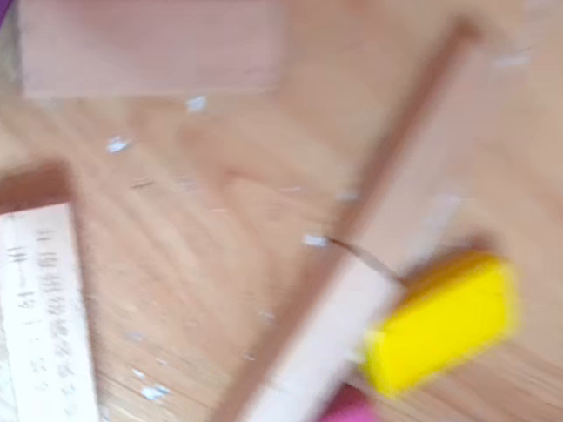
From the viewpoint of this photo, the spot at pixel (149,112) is 18.4 cm away.
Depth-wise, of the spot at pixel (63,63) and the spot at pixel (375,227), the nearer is the spot at pixel (63,63).
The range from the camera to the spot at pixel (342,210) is 22.9 cm.
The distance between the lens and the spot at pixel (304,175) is 21.8 cm.
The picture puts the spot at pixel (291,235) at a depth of 22.0 cm.
